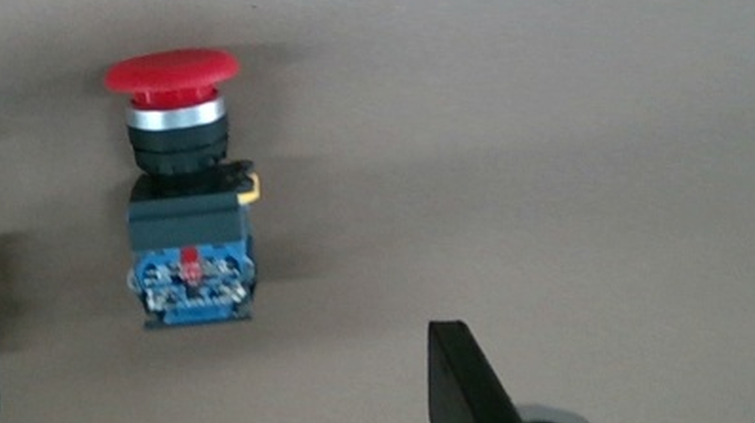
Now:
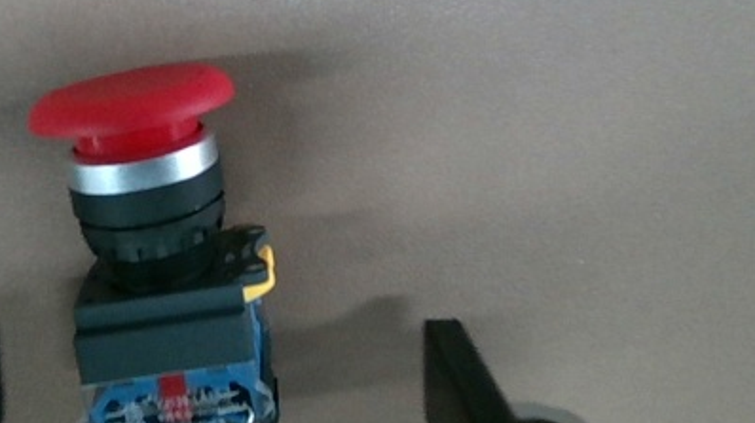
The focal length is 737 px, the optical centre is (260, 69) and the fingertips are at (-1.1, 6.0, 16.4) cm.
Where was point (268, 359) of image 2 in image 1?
[251, 248]
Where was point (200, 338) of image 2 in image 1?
[208, 225]
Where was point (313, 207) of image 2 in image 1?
[287, 150]
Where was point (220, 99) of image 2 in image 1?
[230, 73]
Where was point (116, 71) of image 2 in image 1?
[159, 51]
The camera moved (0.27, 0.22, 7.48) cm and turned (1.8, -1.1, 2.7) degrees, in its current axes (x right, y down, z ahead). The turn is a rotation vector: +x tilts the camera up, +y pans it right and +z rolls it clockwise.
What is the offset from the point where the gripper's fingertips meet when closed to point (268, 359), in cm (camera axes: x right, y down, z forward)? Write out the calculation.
In image 1: (251, 248)
Lens distortion: small
Without the rotation = (251, 248) rotated by (-1.8, 1.1, -2.7) degrees = (274, 273)
Shift in y = 273 - 359 = -86 px
Pixels from centre = 273 - 69 = 204 px
Depth = (focal length · move down - pixels from centre · move ahead) / shift = (737 · 0.22 - 204 · 7.48) / (-86) = (162.14 - 1525.92) / (-86) = -1363.78 / (-86) = 15.9 cm
Right of the camera = (x - centre x) · depth / focal length = (268 - 260) · 15.9 / 737 = 0.2 cm
Down from the camera = (y - centre y) · depth / focal length = (359 - 69) · 15.9 / 737 = 6.3 cm
From the fingertips = (right, down, depth) - fingertips = (0.2, 6.3, 15.9) - (-1.1, 6.0, 16.4) = (1.3, 0.3, -0.5) cm
If I closed now, would that point be between the fingertips? yes
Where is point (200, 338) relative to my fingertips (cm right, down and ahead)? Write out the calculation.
In image 1: (208, 225)
Lens distortion: small
Without the rotation = (208, 225) rotated by (-1.8, 1.1, -2.7) degrees = (230, 251)
Shift in y = 251 - 338 = -87 px
Pixels from centre = 251 - 69 = 182 px
Depth = (focal length · move down - pixels from centre · move ahead) / shift = (737 · 0.22 - 182 · 7.48) / (-87) = (162.14 - 1361.36) / (-87) = -1199.22 / (-87) = 13.8 cm
Right of the camera = (x - centre x) · depth / focal length = (200 - 260) · 13.8 / 737 = -1.1 cm
Down from the camera = (y - centre y) · depth / focal length = (338 - 69) · 13.8 / 737 = 5.0 cm
From the fingertips = (right, down, depth) - fingertips = (-1.1, 5.0, 13.8) - (-1.1, 6.0, 16.4) = (0.0, -1.0, -2.6) cm
If I closed now, would that point be between the fingertips? maybe
